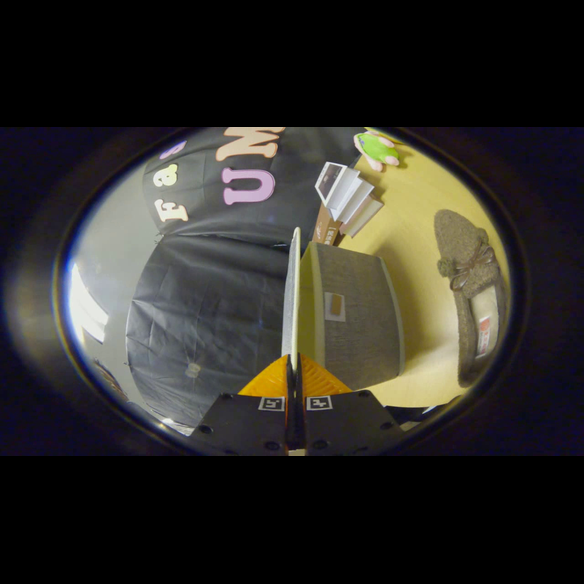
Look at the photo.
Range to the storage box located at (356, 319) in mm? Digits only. 186
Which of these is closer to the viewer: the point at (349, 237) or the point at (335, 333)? point at (335, 333)
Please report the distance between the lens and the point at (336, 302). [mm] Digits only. 189
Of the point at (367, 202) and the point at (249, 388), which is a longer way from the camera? point at (367, 202)
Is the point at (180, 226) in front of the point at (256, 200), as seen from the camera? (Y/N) N.
